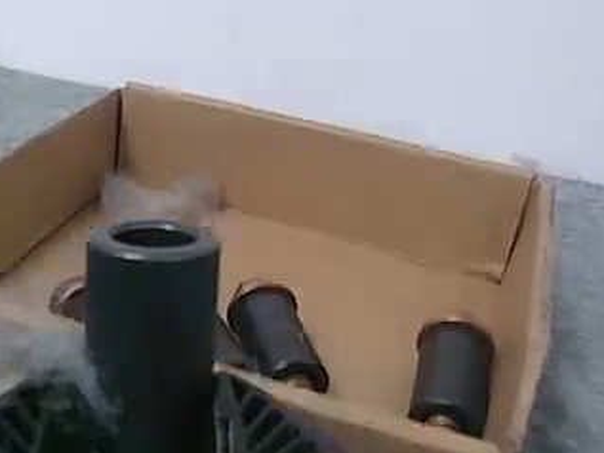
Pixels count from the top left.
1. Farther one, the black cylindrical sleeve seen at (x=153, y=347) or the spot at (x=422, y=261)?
the spot at (x=422, y=261)
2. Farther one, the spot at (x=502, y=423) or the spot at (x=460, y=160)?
the spot at (x=460, y=160)
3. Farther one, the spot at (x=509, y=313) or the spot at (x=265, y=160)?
the spot at (x=265, y=160)
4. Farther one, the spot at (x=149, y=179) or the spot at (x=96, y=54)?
the spot at (x=96, y=54)
